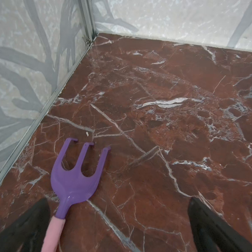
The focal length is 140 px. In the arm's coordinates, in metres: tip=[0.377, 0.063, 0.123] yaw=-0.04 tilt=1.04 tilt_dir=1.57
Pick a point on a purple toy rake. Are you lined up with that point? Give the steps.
Purple toy rake: pixel (74, 181)
Going straight down, the gripper lands at: (122, 215)
Gap right in the picture ~ -0.066 m
Gap up in the picture ~ 0.038 m
Picture right, in the arm's axes = (cos(yaw), sin(yaw)) = (cos(-0.04), sin(-0.04)) = (0.999, -0.040)
Picture up, in the arm's axes = (-sin(yaw), cos(yaw)) = (0.040, 0.999)
Move = gap right * picture right + gap up * picture up = -0.066 * (0.999, -0.040) + 0.038 * (0.040, 0.999) = (-0.064, 0.041) m
New position = tip + move = (0.377, 0.063) + (-0.064, 0.041) = (0.313, 0.104) m
Length of the move = sqrt((-0.064)**2 + 0.041**2) = 0.076 m
Lined up (within 0.02 m)? 0.076 >= 0.02, so no
